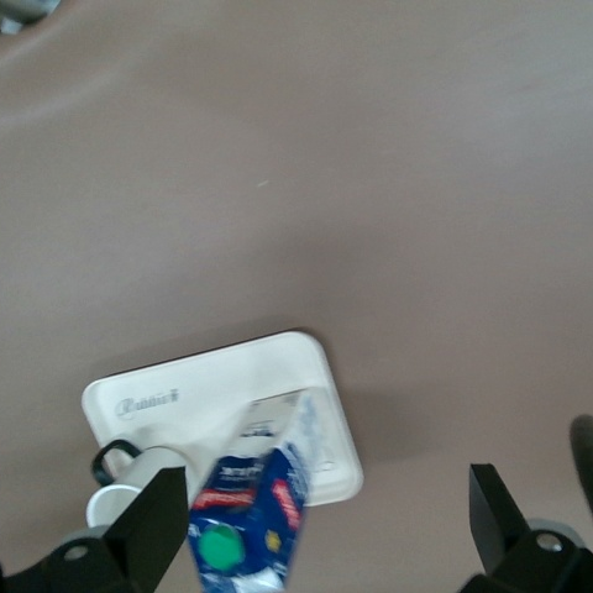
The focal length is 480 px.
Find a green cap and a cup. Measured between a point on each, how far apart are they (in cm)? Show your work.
Green cap: pixel (221, 546), depth ≈ 36.2 cm
Cup: pixel (119, 488), depth ≈ 51.6 cm
Offset across the image ≈ 15.7 cm
Depth offset = 51.6 - 36.2 = 15.4 cm
Straight-line distance = √(offset across the image² + depth offset²) = √(15.7² + 15.4²) = 22.0 cm
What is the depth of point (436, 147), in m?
0.477
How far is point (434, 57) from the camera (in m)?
0.456
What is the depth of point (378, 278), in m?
0.518
